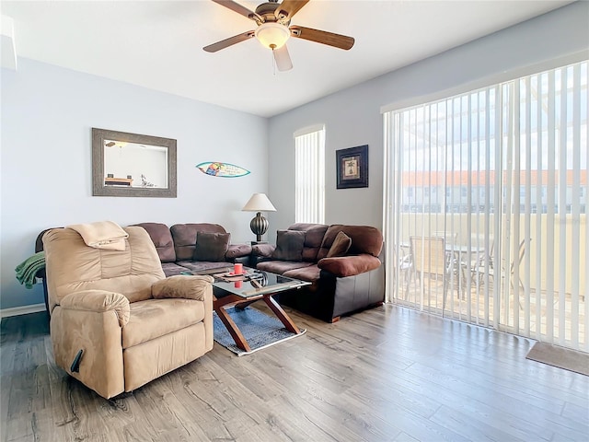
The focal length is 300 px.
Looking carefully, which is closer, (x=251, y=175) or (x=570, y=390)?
(x=570, y=390)

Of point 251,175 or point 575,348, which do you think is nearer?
point 575,348

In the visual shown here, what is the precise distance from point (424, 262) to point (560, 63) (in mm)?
2070

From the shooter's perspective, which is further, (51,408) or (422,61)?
(422,61)

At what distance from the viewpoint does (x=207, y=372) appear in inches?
83.5

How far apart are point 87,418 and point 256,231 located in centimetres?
338

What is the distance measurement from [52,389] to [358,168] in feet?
11.9

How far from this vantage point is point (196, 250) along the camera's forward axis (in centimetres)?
415

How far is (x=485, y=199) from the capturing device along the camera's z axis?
112 inches

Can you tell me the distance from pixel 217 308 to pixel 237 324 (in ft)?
1.70

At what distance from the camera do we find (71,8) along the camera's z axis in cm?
243

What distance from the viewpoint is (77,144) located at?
3.61 metres

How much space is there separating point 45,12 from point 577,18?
4.29 meters

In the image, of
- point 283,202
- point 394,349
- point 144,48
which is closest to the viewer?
point 394,349

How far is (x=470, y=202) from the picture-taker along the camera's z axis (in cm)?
295

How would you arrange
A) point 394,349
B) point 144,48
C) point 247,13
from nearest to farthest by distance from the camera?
point 247,13, point 394,349, point 144,48

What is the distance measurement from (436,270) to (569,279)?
3.46ft

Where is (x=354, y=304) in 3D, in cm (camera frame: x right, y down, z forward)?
(64, 89, 320)

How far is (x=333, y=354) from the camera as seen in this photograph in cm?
236

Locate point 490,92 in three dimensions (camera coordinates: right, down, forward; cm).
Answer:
(184, -121, 282)

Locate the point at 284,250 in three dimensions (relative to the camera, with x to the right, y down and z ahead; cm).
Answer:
(-13, 41, 409)

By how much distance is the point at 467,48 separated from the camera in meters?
2.95

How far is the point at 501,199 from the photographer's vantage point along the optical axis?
109 inches
